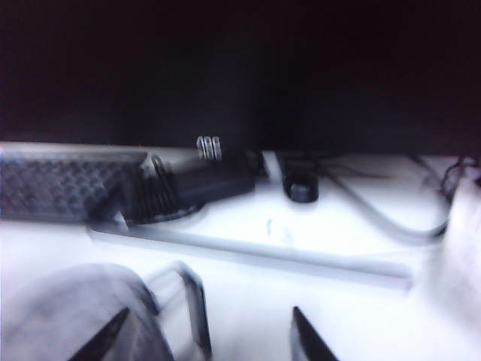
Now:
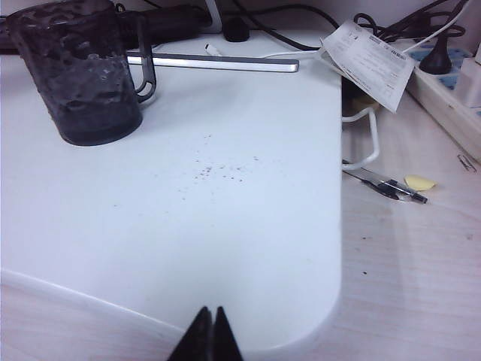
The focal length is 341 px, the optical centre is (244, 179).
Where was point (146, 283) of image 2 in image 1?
out of view
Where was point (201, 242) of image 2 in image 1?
out of view
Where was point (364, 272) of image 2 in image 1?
out of view
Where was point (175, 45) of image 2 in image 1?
[224, 210]
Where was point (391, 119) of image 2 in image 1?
out of view
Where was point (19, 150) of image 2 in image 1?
out of view
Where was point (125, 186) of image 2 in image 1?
out of view
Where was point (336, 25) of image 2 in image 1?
[432, 174]
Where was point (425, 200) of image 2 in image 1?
out of view
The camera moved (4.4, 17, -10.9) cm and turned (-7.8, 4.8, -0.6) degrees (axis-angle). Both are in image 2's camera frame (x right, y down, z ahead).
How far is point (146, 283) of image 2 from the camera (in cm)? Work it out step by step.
Match in image 1: out of view, so can't triangulate
Depth: about 18.4 cm
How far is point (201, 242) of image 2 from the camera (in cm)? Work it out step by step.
Match in image 1: out of view, so can't triangulate
Depth: about 20.4 cm
